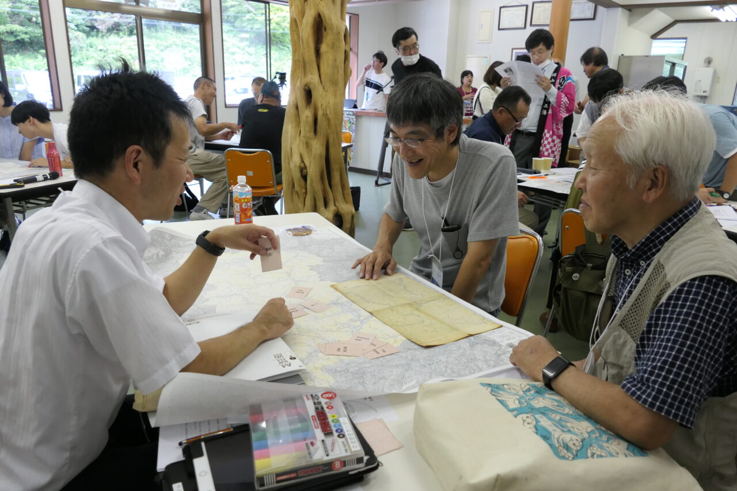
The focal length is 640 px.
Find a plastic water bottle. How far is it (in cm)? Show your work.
Position in the image: (242, 202)
Edge pixels: (241, 175), (244, 223)
Size in the image = sqrt((244 - 241)^2 + (223 - 175)^2) = 48 px
Real size ≈ 20.0 cm
Depth = focal length * real size / size in the image = 640 * 20.0 / 48 = 266.7 cm
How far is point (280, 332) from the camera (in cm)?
148.7
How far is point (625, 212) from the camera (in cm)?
132.0
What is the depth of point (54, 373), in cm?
124.8
